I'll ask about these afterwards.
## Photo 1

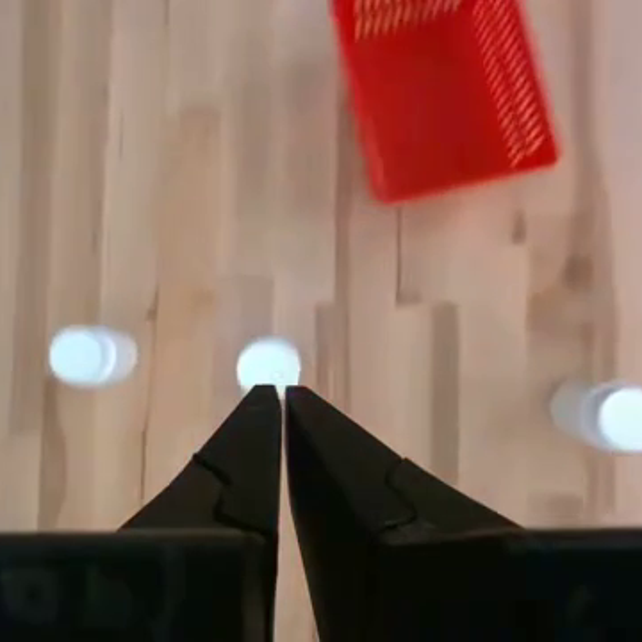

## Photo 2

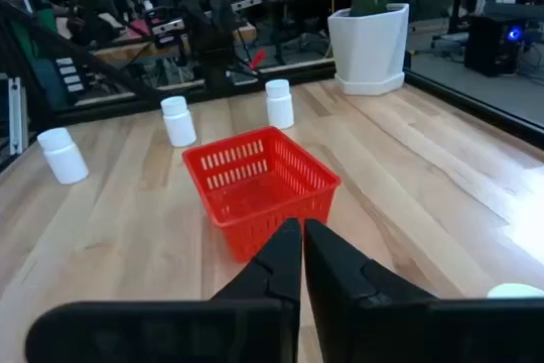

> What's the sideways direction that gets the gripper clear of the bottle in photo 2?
right
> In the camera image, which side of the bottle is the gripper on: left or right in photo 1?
right
